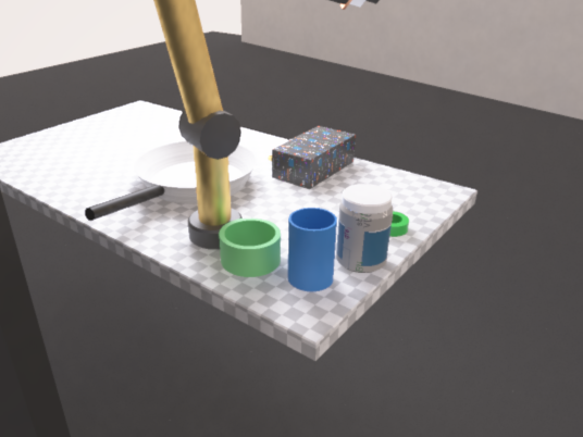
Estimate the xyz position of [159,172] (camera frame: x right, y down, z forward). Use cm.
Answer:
(-27.1, -9.5, 107.3)

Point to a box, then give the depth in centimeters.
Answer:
[312, 157], 100.0 centimeters

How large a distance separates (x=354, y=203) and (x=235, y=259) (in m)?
0.18

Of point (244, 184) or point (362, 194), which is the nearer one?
point (362, 194)

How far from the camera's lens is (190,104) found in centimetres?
72.6

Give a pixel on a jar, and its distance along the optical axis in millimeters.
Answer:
(364, 227), 736 millimeters

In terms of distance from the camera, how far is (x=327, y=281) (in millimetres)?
739

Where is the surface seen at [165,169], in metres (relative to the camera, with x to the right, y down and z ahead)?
(-0.261, -0.103, 1.088)

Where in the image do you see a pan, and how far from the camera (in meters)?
(173, 172), 1.074 meters

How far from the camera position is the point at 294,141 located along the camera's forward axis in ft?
3.51

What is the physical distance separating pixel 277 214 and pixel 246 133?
16.60 inches

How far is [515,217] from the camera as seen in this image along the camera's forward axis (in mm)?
2497

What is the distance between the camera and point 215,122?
2.404 feet

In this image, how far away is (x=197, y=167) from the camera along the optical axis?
2.573 ft

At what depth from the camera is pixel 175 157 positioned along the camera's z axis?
1108 mm

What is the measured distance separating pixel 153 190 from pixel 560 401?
51.72 inches

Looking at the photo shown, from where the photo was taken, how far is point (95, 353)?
165.6cm

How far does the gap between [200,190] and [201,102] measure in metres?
0.14

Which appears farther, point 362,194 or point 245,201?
point 245,201
